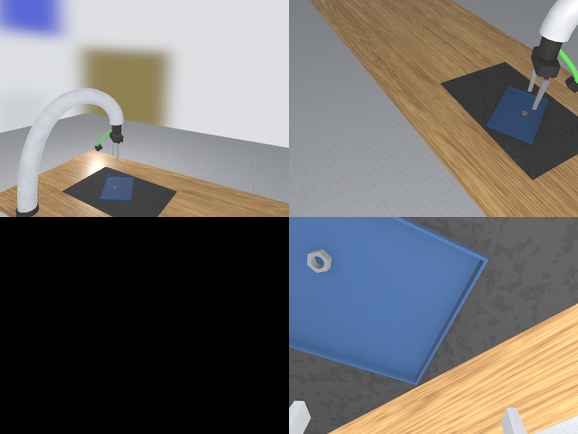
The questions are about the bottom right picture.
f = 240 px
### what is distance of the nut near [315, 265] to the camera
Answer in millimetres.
197 mm

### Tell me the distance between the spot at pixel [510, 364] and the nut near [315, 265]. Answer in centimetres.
22.6 cm

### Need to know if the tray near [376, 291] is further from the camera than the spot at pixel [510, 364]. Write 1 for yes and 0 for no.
0

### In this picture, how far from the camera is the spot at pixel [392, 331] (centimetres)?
24.1 cm

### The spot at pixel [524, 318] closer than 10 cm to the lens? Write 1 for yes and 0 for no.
0

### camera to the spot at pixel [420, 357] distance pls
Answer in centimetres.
25.9 cm

